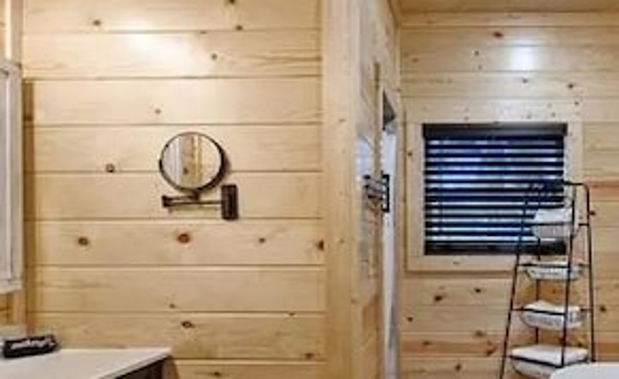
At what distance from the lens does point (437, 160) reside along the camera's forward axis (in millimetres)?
4421

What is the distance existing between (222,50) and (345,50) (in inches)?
17.7

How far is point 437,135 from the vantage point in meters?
4.43

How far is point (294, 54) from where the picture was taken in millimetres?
2677

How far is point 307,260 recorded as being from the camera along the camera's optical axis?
2617 mm

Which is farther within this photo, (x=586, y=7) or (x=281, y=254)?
(x=586, y=7)

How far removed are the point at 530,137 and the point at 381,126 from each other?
116 centimetres

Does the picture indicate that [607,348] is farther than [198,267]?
Yes

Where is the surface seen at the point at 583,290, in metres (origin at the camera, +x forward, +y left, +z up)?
(4.09, -1.63, -0.60)

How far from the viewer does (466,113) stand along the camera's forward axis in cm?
432

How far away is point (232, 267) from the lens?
268cm

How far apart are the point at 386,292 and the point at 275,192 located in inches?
62.3

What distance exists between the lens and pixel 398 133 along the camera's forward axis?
4.37 meters

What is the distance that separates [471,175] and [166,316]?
2.29 metres

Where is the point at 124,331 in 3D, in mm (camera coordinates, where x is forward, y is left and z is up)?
(2750, 640, -510)

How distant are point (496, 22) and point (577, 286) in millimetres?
1659

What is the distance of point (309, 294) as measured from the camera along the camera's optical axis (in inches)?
103

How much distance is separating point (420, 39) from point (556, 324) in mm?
1886

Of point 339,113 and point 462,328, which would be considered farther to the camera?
point 462,328

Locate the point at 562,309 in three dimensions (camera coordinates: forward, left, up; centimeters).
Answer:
(385, -141, -67)

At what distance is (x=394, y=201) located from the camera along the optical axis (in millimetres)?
4350
